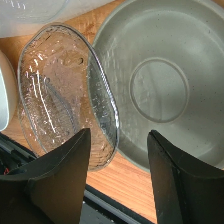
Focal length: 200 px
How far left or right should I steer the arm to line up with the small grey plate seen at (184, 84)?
Right 2.0in.
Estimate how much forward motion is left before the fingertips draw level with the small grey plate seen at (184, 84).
Approximately 1.3in.
